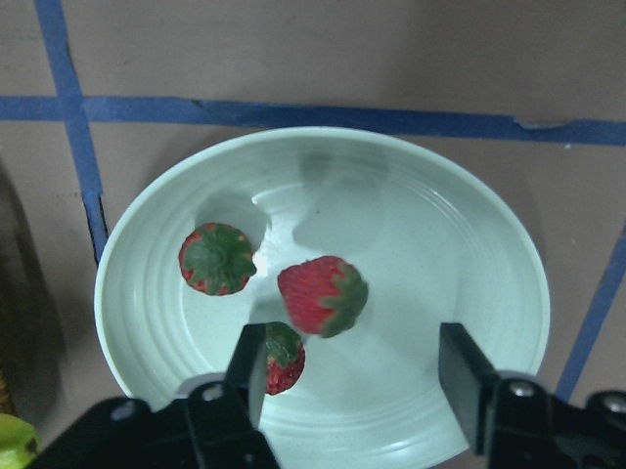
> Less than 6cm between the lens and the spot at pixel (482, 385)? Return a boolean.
False
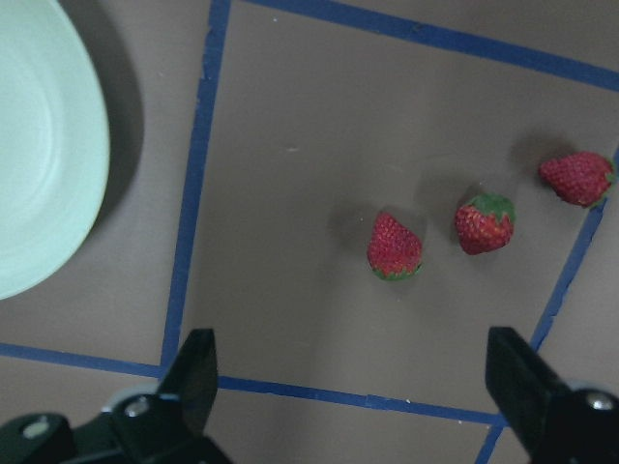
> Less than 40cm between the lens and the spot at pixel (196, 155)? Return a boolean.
True
